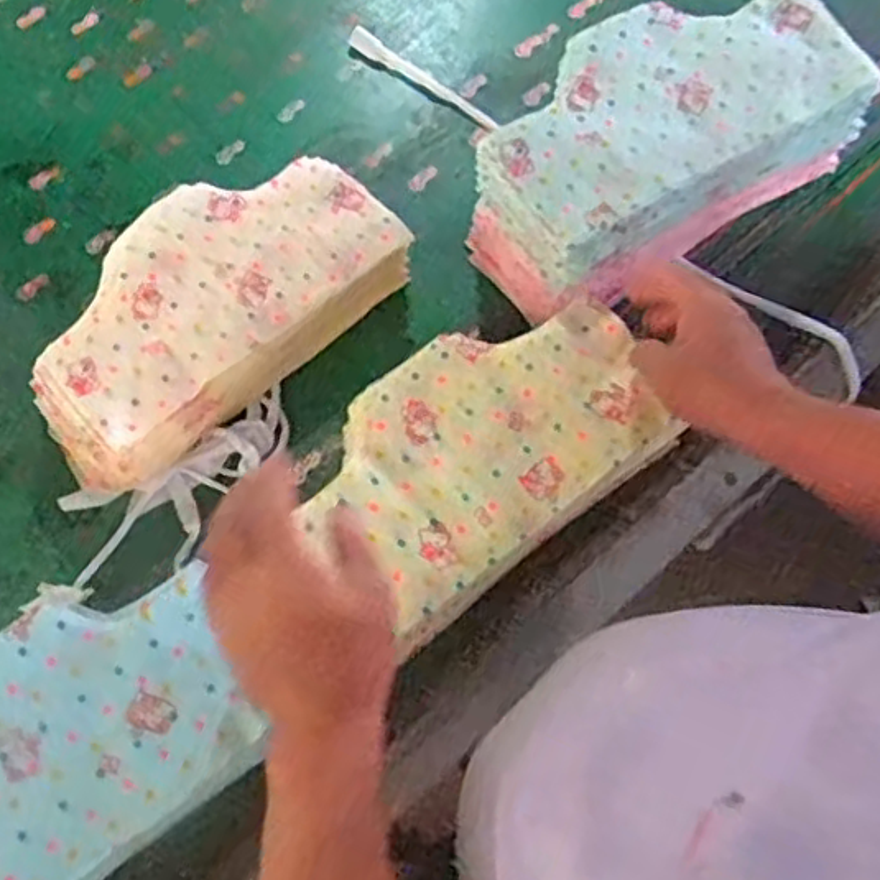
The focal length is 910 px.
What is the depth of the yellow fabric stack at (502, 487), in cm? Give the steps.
Opposite edges: (317, 538), (605, 307)
Real size ≈ 27.4 cm
Size in pixels = √((605 - 317)² + (538 - 307)²) = 369 px
Depth = focal length · real size / size in pixels = 910 · 27.4 / 369 = 67.6 cm
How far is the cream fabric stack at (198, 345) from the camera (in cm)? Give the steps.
Opposite edges: (49, 432), (369, 191)
Real size ≈ 33.6 cm
Size in pixels = √((369 - 49)² + (432 - 191)²) = 401 px
Depth = focal length · real size / size in pixels = 910 · 33.6 / 401 = 76.2 cm
